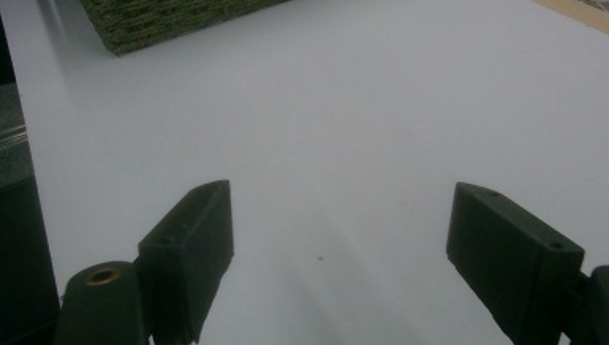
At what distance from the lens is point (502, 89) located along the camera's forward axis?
0.930ft

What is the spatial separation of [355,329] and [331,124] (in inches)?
5.80

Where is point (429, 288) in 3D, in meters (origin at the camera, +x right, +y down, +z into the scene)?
(0.067, 0.062, 0.181)

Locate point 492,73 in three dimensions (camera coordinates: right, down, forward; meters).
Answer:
(0.164, -0.086, 0.297)

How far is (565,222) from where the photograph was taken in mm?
203

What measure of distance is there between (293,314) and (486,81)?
9.79 inches

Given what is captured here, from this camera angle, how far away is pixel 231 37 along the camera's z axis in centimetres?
33.8

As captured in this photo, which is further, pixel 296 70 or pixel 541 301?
pixel 296 70

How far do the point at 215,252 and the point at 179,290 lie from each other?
0.02m

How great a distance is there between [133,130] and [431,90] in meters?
0.24

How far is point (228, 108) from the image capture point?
274 millimetres

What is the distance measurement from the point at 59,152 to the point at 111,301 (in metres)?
0.24

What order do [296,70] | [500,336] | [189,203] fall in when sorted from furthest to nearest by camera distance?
[296,70], [500,336], [189,203]

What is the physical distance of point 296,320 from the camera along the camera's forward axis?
0.17 metres

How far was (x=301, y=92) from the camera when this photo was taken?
0.28 m

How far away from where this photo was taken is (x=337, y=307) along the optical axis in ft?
0.58

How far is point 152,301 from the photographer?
0.07 m

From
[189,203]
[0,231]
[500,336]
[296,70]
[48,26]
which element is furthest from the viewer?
[48,26]

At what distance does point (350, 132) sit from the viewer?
0.26 m

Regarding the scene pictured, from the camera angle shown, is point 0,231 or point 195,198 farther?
point 0,231

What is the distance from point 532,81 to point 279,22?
241mm

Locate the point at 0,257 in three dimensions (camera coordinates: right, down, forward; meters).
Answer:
(-0.189, 0.053, 0.215)

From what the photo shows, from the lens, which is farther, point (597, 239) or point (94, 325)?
point (597, 239)
